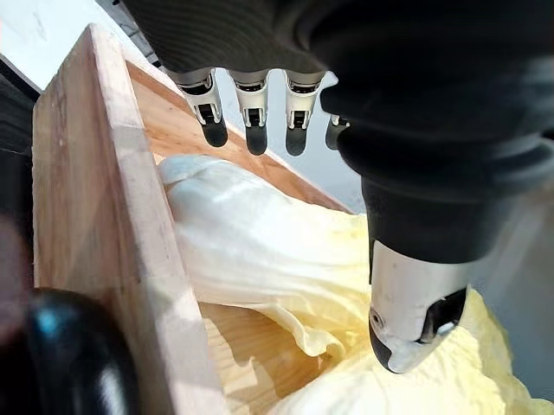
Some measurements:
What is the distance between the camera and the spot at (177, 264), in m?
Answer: The camera is 0.104m from the spot at (177, 264).
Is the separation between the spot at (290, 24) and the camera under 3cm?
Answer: No.
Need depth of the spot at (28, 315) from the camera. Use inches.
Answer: It's 3.2in away.
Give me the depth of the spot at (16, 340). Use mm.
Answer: Maybe 90mm.
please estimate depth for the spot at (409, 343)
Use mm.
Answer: 91mm.
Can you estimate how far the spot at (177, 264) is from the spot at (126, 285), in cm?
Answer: I'd say 1.9cm.
